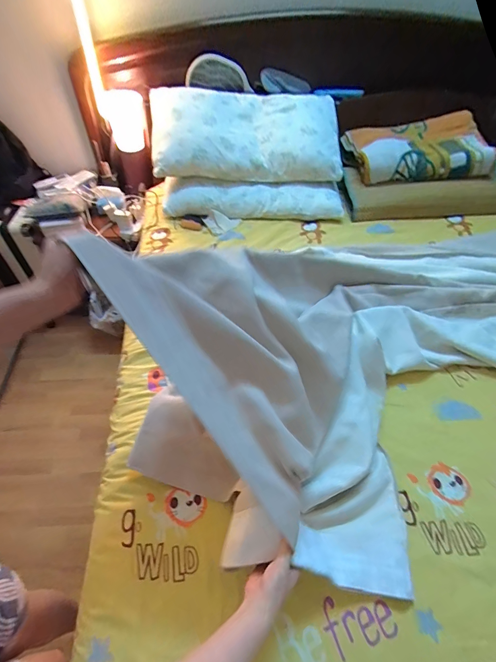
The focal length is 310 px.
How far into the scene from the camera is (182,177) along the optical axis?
1.198 metres

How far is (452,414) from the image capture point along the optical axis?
0.802 metres

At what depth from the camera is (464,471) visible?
70.8cm

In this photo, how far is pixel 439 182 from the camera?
1.379 metres

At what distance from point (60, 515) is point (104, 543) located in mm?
745

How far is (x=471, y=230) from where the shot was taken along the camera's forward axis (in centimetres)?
133.4

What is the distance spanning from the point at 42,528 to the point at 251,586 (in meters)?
1.054

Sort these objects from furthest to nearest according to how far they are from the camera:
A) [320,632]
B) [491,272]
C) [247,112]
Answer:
[247,112] > [491,272] > [320,632]

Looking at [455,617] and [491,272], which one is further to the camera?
[491,272]

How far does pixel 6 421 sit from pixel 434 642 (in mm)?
1568

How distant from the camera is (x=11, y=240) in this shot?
4.169 ft

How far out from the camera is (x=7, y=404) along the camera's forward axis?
1281mm

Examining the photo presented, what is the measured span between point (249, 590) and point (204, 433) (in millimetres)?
295

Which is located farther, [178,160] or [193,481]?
[178,160]

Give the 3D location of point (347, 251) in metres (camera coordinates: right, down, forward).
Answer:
(0.333, -0.261, 1.140)

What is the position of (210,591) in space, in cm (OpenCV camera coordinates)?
(-6.9, 47.2, 51.3)

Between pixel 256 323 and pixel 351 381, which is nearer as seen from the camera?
pixel 256 323

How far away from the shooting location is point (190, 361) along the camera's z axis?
0.496m

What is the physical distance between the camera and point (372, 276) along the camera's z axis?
93.5cm

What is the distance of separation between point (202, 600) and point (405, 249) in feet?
3.907

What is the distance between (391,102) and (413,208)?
545 millimetres

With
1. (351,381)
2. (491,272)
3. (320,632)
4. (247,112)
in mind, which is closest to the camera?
(320,632)

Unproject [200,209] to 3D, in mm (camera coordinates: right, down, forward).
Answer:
(-187, -448, 1230)
